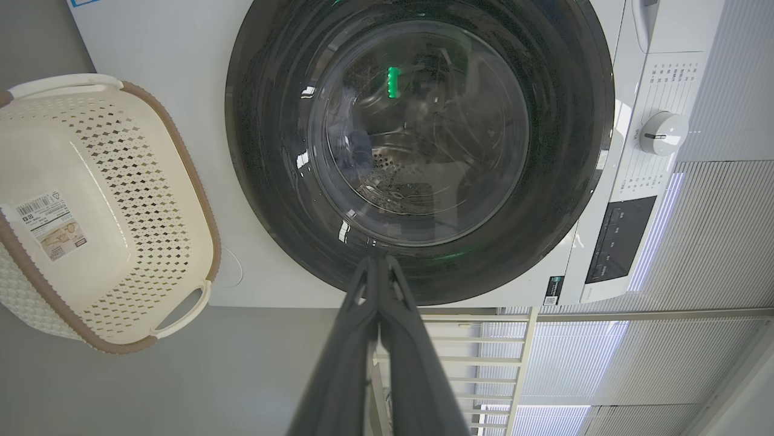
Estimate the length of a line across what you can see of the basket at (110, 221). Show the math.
Actual span ≈ 29.1 cm
Edge pixels: (110, 76), (110, 352)
Span in the image = 352 − 76 = 276 px
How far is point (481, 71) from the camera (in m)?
0.361
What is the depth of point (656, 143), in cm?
33.5
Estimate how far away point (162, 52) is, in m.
0.370
